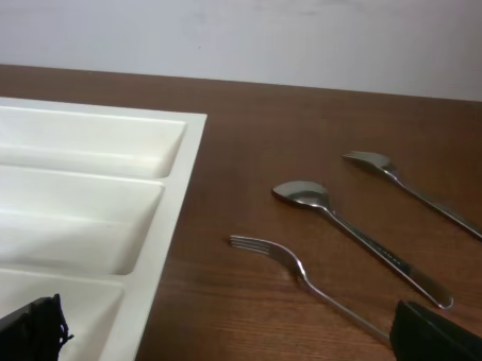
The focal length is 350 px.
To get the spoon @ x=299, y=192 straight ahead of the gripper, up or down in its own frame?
Move down.
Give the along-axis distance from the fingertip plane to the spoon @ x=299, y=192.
25.1 centimeters in the pointing direction.
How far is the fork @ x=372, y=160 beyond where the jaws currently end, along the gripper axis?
Looks like 31.0 centimeters.
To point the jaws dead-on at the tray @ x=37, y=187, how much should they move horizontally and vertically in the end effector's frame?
The in-plane displacement from the gripper axis to the tray @ x=37, y=187 amounts to 17.0 centimeters to the left and 5.5 centimeters down.
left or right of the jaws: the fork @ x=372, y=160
The answer is right.
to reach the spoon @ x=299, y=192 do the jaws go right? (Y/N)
Y
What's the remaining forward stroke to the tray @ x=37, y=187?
Roughly 20.9 centimeters.
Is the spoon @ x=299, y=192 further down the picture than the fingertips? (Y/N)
N.
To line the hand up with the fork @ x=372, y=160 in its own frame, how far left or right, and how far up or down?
It's 17.1 centimeters to the right and 6.5 centimeters down.
